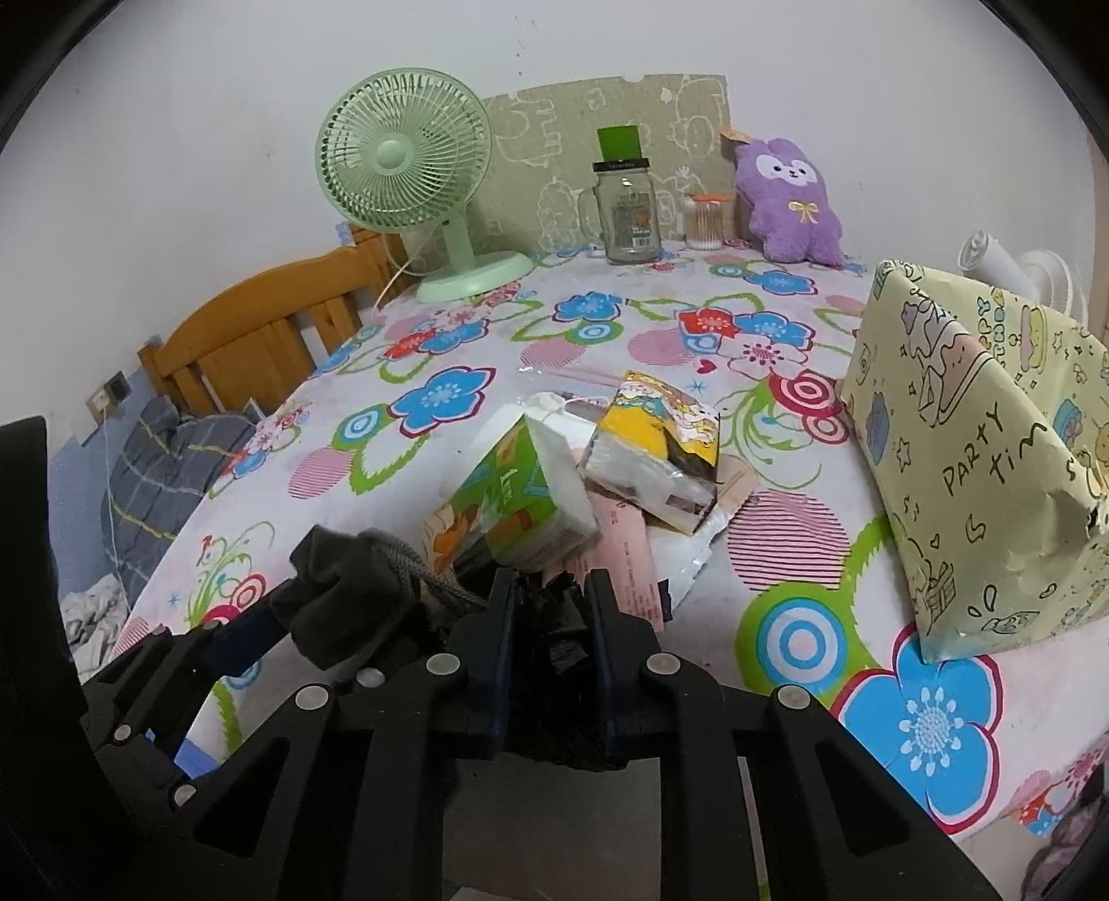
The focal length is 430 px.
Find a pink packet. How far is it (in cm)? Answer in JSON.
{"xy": [624, 554], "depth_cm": 14.2}
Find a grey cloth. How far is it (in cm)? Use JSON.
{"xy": [346, 590], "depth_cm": 12.0}
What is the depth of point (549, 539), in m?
0.131
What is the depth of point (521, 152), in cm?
51.1
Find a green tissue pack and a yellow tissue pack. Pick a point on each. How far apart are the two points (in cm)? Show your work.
Green tissue pack: at (526, 500), depth ≈ 13.4 cm
Yellow tissue pack: at (651, 443), depth ≈ 14.4 cm
Difference in the image plane ≈ 4.6 cm
Depth difference = 14.4 − 13.4 = 1.0 cm
Total distance = √(difference in the image plane² + depth difference²) = √(4.6² + 1.0²) = 4.7 cm
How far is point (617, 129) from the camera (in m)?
0.383
